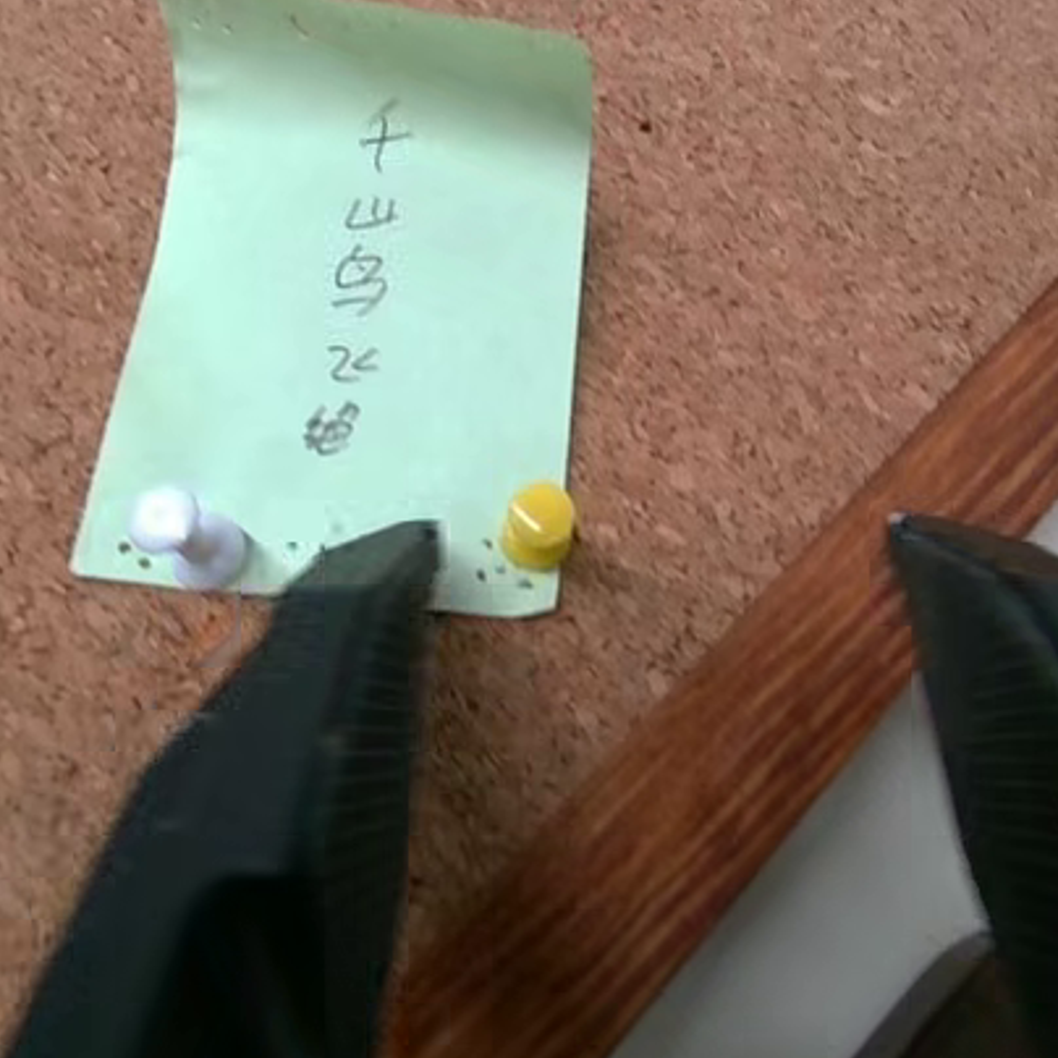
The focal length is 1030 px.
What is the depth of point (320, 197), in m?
0.13
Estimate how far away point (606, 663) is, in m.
0.11
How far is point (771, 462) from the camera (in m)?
0.12
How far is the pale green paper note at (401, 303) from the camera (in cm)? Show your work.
Real size ≈ 5.1 cm
Edges: (149, 275), (573, 323)
Apparent size = sqrt((573 - 149)^2 + (323 - 275)^2) = 427 px
Distance = focal length * real size / apparent size = 1030 * 5.1 / 427 = 12.3 cm
